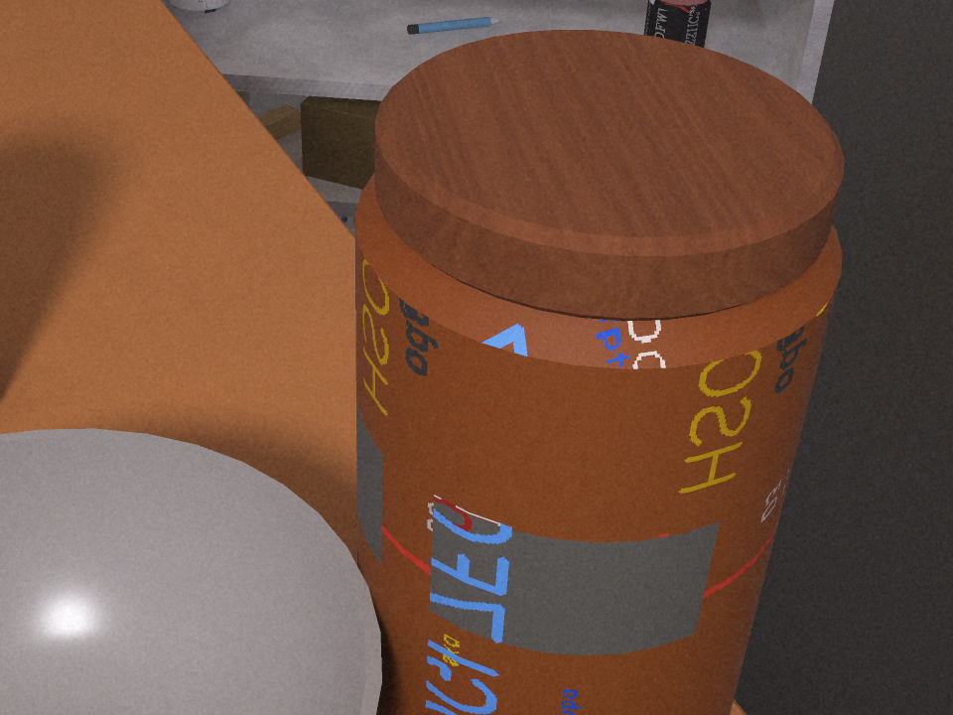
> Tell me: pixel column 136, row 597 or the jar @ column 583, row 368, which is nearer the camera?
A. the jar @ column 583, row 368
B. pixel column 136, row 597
A
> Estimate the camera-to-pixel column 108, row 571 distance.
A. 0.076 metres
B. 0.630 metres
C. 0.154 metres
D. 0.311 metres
D
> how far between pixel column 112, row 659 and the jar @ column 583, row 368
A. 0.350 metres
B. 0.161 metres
B
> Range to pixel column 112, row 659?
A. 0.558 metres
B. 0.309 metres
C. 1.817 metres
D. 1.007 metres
B
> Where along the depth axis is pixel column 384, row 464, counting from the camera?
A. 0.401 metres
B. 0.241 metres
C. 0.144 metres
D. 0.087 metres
B
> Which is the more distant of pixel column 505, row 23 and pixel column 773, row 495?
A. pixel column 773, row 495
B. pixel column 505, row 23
B
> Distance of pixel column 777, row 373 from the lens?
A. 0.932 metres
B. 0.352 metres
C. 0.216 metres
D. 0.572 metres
C
